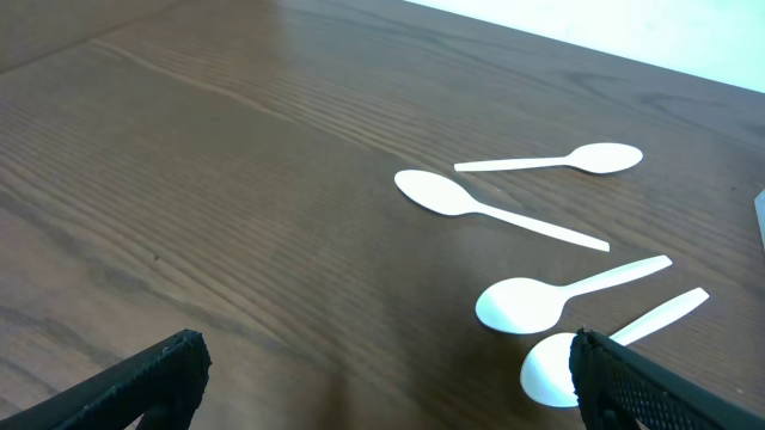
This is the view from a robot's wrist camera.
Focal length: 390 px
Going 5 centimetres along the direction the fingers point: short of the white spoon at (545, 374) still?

Yep

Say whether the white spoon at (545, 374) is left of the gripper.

Nope

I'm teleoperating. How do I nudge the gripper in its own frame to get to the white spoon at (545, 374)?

Right 8.9 centimetres, down 10.0 centimetres, forward 8.2 centimetres

